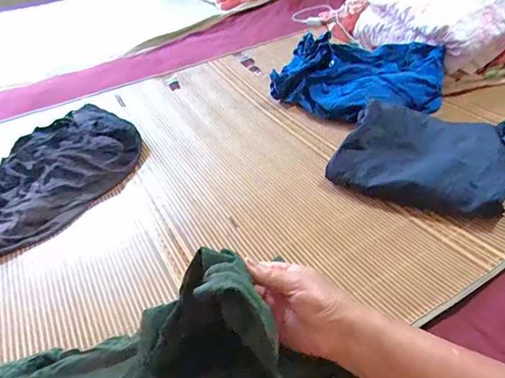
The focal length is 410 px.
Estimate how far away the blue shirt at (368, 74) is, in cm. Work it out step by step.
Edge pixels: (269, 76), (442, 95)
Real span ~ 40.9 cm
Apparent span = sqrt((442 - 269)**2 + (95 - 76)**2) = 174 px
Distance = focal length * real span / apparent span = 410 * 40.9 / 174 = 96.4 cm
